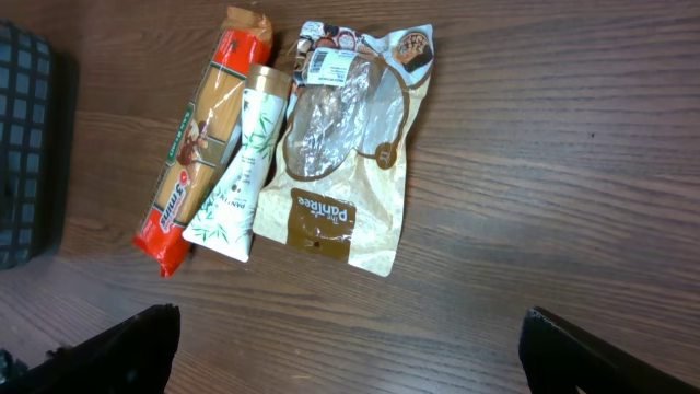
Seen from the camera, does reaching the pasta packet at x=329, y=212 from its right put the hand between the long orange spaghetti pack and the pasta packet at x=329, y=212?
no
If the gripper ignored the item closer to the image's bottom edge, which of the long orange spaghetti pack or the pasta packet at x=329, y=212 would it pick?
the long orange spaghetti pack
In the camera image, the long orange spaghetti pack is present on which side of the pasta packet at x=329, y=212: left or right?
left
